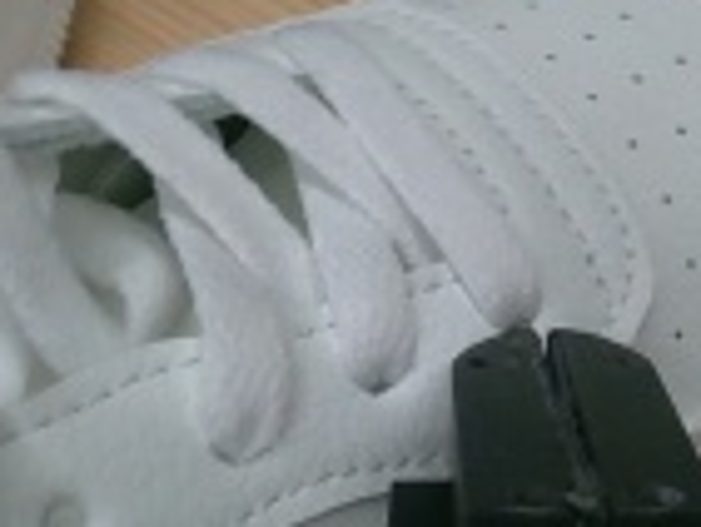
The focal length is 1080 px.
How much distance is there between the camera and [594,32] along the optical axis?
167 millimetres

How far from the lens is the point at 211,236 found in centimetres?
11.4

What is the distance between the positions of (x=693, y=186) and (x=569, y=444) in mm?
67

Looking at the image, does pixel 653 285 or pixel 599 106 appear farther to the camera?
pixel 599 106

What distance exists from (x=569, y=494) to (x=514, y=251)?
0.157 feet

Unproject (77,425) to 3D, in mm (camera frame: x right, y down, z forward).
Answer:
(-23, 14, 95)

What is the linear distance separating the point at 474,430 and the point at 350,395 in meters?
0.021

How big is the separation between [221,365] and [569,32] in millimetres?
93

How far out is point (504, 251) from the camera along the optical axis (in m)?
0.122

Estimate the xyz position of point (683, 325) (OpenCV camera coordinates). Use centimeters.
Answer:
(4.0, 0.7, 12.6)

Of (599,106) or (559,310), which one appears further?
(599,106)

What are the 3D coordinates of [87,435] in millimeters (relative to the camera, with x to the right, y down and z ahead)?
(-22, 15, 95)

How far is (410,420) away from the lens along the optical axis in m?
0.108

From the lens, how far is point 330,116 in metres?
0.136

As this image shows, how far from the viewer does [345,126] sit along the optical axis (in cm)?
13.5

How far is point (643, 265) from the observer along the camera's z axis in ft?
0.432

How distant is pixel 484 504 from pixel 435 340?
0.040 m

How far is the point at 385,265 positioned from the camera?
0.386 feet

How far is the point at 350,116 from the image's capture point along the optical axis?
0.135 metres
